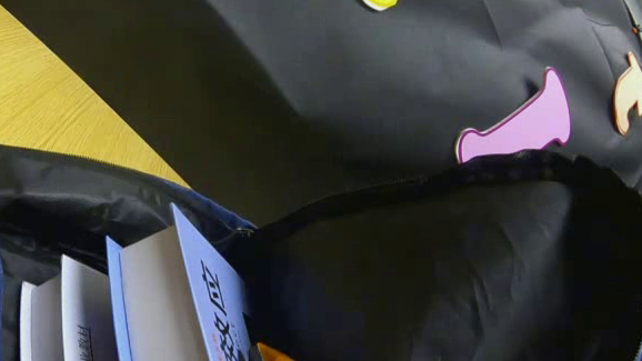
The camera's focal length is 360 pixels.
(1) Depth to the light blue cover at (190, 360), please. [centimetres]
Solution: 9.4
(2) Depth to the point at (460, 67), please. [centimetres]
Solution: 43.9
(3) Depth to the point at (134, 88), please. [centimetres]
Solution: 34.8
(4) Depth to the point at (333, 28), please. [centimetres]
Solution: 37.5
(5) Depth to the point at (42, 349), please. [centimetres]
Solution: 9.1
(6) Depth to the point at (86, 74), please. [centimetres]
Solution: 32.2
